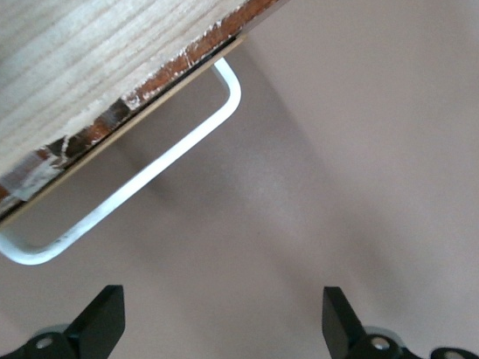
The handle has a depth from the camera of 19.4 centimetres.
In the left-right direction, the handle is displaced from the claw by 12.4 centimetres to the left.
Relative to where the jaws point in the wrist view, the handle is 1.8 centimetres up.
